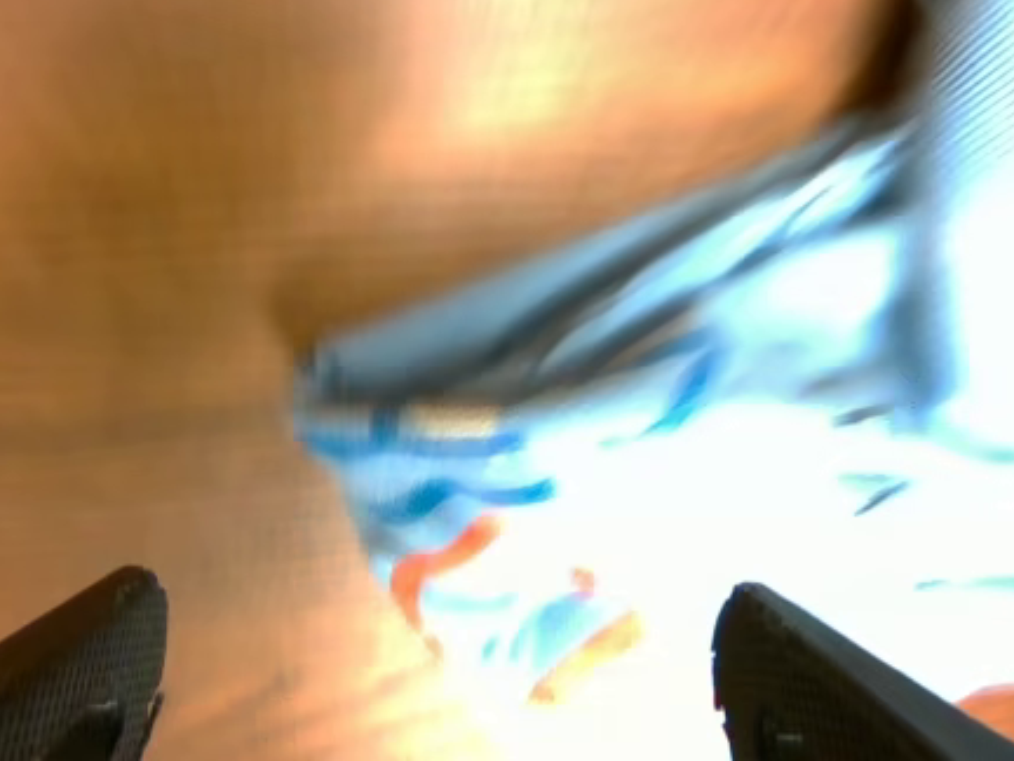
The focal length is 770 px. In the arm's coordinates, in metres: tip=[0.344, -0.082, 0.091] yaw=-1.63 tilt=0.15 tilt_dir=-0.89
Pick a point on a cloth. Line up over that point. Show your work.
Cloth: pixel (843, 369)
Where the gripper would land: (398, 332)
Offset right in the image ~ 0.118 m
Offset up in the image ~ -0.012 m
Image right, in the arm's axes = (cos(yaw), sin(yaw)) = (cos(-1.63), sin(-1.63)) = (-0.059, -0.998)
Image up, in the arm's axes = (-sin(yaw), cos(yaw)) = (0.998, -0.059)
Move = offset right * image right + offset up * image up = 0.118 * (-0.059, -0.998) + (-0.012) * (0.998, -0.059) = (-0.019, -0.117) m
Target = tip + move = (0.344, -0.082) + (-0.019, -0.117) = (0.325, -0.199) m
Distance to move = sqrt((-0.019)**2 + (-0.117)**2) = 0.119 m
Lined up before moving (within 0.02 m)? 0.119 >= 0.02, so no
